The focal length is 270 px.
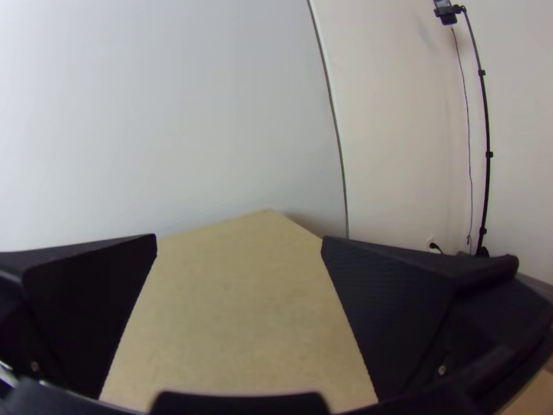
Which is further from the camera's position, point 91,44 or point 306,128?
point 306,128

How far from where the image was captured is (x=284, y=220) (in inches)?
20.58

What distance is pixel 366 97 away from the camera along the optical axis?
28.95 inches

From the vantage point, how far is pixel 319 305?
0.925 feet

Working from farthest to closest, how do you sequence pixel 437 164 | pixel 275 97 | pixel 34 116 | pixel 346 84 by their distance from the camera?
pixel 437 164 → pixel 346 84 → pixel 275 97 → pixel 34 116

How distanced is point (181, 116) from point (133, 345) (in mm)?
459

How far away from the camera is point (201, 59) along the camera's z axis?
503 millimetres

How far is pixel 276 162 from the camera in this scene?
2.120 feet

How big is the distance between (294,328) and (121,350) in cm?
19.0

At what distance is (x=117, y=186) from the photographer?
493 millimetres

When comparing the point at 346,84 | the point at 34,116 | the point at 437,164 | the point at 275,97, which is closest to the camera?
the point at 34,116

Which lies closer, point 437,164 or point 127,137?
point 127,137

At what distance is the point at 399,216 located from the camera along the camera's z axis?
3.042 feet

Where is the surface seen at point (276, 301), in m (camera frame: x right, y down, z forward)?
(0.002, 0.112, 0.302)

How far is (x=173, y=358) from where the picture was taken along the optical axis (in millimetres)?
222

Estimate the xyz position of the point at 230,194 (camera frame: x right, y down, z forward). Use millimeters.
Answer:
(-109, -29, 613)

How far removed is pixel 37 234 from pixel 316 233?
28.98 inches

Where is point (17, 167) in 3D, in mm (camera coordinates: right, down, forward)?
(-569, -67, 367)

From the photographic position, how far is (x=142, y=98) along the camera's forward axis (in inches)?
18.53

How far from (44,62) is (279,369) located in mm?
691

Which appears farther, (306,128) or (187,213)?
(306,128)

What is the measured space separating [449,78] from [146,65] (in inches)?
50.86

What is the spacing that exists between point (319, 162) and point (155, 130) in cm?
42.7
